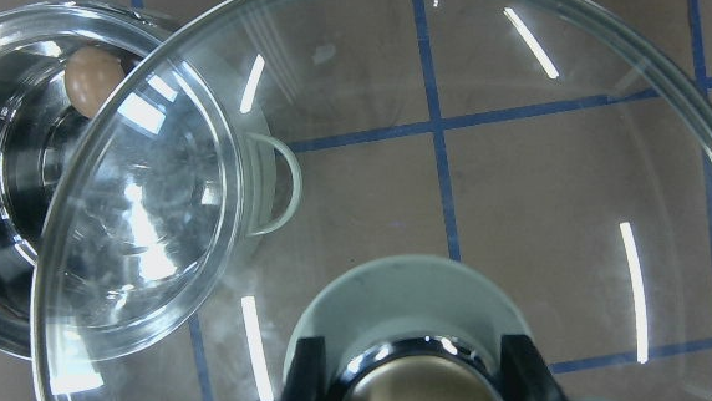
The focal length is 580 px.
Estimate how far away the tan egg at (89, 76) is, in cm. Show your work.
Actual size ≈ 4.7 cm
Edges: (70, 101), (108, 52)
Size in pixels = √((108 − 70)² + (101 − 52)²) = 62 px
Distance from the camera = focal length × actual size ÷ size in pixels = 580 × 4.7 ÷ 62 = 44.0 cm
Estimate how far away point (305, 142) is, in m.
0.505
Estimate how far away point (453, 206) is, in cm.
51.2
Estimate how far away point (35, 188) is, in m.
0.465
